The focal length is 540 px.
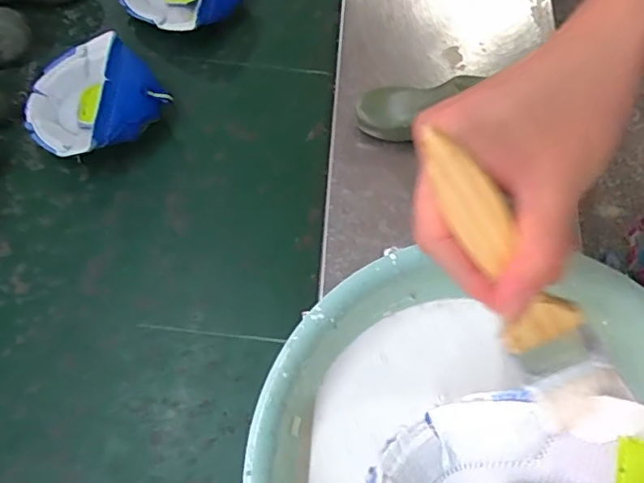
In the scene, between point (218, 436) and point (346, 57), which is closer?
point (218, 436)

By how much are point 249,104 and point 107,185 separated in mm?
172

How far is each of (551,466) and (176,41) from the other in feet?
1.787

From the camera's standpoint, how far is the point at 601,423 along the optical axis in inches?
9.65

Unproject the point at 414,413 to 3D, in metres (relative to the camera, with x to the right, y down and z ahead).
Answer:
(0.068, 0.127, 0.403)

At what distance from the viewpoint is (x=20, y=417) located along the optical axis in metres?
0.459

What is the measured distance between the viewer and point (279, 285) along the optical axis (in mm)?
522

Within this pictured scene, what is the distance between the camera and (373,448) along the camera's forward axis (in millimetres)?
392

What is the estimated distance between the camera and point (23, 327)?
0.492m

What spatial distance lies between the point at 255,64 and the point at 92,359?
356 mm

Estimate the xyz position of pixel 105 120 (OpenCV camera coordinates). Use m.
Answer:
(-0.204, -0.115, 0.515)

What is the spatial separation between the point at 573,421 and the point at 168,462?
330 mm

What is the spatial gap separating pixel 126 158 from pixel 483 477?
456mm

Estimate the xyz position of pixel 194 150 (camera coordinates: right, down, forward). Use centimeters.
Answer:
(-13.6, -9.7, 57.8)

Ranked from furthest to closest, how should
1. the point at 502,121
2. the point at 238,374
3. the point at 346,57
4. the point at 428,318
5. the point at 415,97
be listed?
the point at 346,57 > the point at 415,97 > the point at 238,374 > the point at 428,318 > the point at 502,121

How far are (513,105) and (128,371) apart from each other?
40.1 cm

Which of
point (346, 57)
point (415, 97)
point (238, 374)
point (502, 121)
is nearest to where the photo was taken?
point (502, 121)

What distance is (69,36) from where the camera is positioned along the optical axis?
0.624 meters

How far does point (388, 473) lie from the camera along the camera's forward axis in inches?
10.42

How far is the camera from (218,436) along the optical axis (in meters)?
0.464

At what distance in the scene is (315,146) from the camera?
58.1 centimetres

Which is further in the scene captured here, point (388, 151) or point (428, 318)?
point (388, 151)

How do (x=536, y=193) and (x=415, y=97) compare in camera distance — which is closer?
(x=536, y=193)
